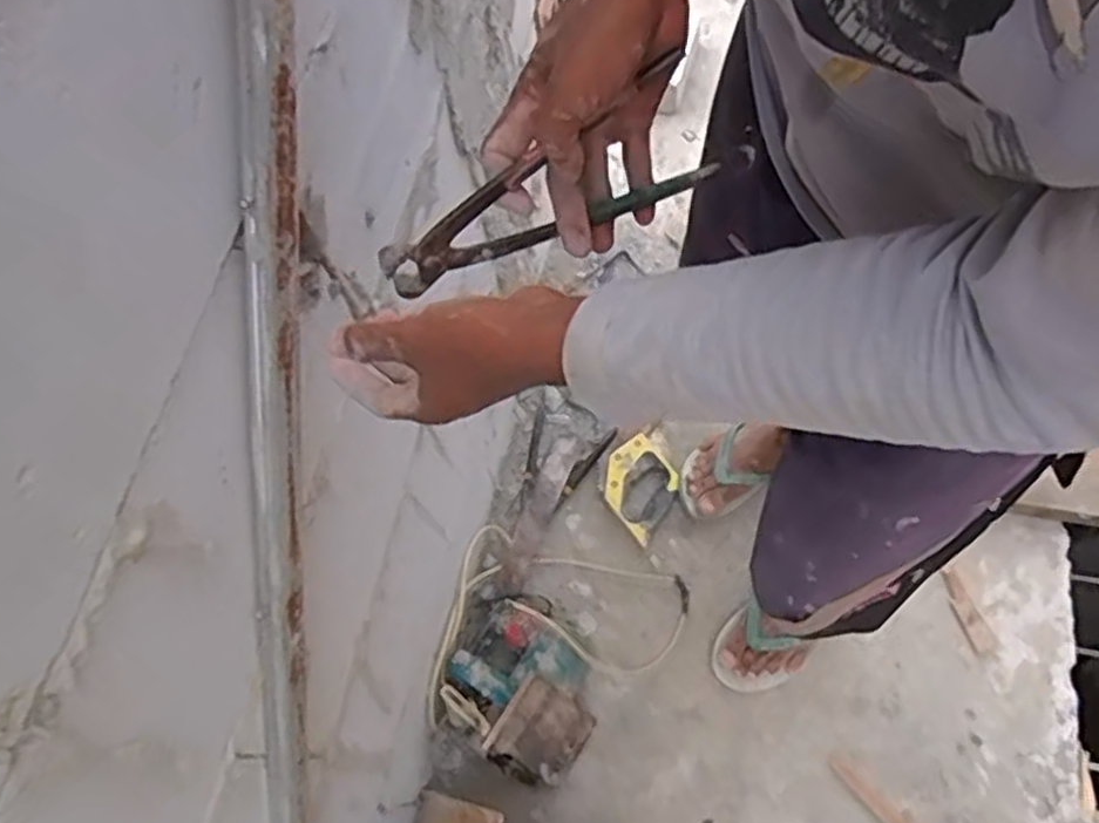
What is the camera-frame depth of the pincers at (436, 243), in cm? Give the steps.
Edges: (380, 267), (686, 51)
True span across the view ≈ 22.1 cm
Apparent span = √((686 − 380)² + (267 − 51)²) = 375 px
Focal length ≈ 850 px
Depth = focal length × true span ÷ apparent span = 850 × 22.1 ÷ 375 = 50.1 cm
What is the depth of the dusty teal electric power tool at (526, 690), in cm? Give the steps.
Edges: (456, 643), (588, 739)
True span across the view ≈ 21.6 cm
Apparent span = √((588 − 456)² + (739 − 643)²) = 163 px
Depth = focal length × true span ÷ apparent span = 850 × 21.6 ÷ 163 = 112.6 cm
